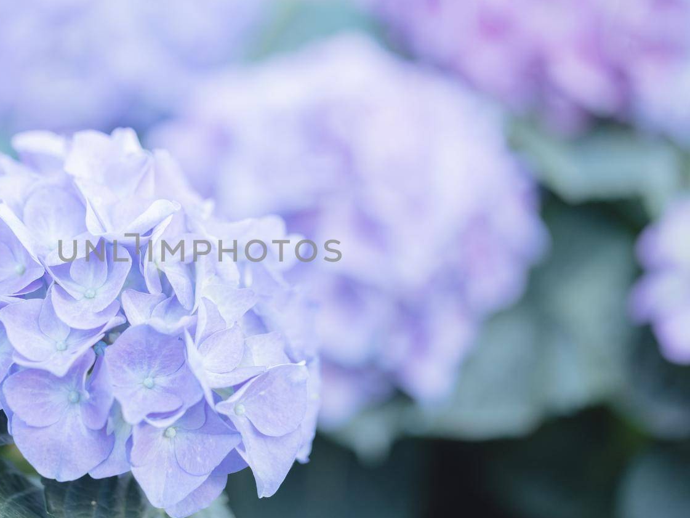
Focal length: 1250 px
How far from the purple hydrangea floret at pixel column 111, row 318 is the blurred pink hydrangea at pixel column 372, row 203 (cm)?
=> 27.1
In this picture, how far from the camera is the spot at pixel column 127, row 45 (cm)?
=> 75.7
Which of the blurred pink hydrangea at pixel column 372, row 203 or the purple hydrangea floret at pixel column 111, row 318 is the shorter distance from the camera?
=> purple hydrangea floret
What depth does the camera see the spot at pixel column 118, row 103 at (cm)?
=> 76.5
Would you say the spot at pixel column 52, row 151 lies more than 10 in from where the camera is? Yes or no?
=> Yes
